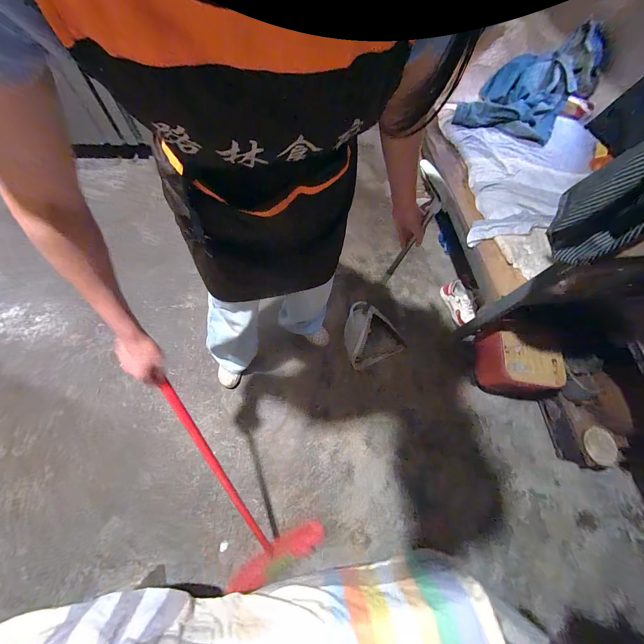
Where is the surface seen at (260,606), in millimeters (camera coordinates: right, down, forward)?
(-151, 703, 700)

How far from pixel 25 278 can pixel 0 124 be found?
158.0 centimetres

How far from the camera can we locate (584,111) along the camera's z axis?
1.249 m

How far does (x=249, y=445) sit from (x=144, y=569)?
1.620 ft

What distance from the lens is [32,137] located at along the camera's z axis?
0.260m

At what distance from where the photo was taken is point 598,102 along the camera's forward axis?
1.224 metres

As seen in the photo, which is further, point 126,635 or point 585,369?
point 585,369

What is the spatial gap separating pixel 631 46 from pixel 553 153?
1.450 feet

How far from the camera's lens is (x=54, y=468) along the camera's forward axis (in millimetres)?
1061

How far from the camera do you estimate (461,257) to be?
4.860 feet

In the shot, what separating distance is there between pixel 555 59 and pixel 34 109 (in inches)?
76.08

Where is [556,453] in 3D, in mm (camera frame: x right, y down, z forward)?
(990, 556, 1196)

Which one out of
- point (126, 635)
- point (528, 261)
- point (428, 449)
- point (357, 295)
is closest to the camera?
point (126, 635)

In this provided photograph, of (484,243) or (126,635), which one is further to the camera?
(484,243)

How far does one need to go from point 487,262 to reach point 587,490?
3.406ft

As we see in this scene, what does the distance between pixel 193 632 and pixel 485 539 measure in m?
1.022

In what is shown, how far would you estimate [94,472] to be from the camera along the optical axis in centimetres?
107.2

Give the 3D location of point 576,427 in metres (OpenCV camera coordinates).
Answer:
(1.006, 0.418, 1.118)

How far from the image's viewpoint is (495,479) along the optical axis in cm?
117.7

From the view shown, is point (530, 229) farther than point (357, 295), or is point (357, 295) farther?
point (357, 295)

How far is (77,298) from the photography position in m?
1.312

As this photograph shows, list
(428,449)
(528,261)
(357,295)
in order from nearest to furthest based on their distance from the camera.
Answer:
(528,261)
(428,449)
(357,295)

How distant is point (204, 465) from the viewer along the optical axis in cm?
111.6
